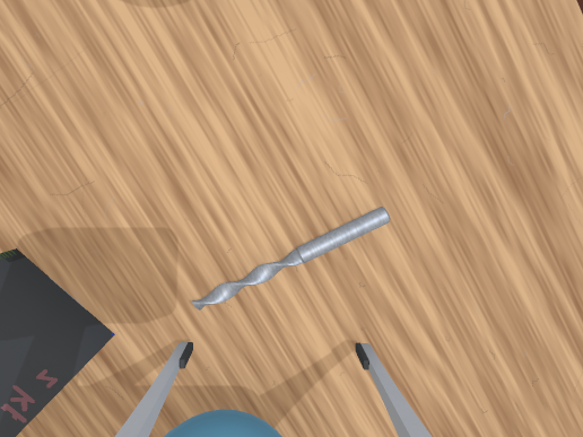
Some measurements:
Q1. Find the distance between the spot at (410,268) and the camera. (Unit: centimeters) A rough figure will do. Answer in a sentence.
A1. It's 16 cm away.

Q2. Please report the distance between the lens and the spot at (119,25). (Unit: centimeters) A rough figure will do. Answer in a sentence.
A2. The depth is 14 cm.

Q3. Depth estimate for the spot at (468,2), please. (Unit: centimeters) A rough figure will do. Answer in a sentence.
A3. The camera is 15 cm from the spot at (468,2).

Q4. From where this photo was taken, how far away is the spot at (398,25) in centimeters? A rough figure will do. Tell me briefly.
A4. Roughly 15 cm from the viewpoint.

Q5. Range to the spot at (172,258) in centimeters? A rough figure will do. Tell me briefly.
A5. Somewhere near 16 cm.

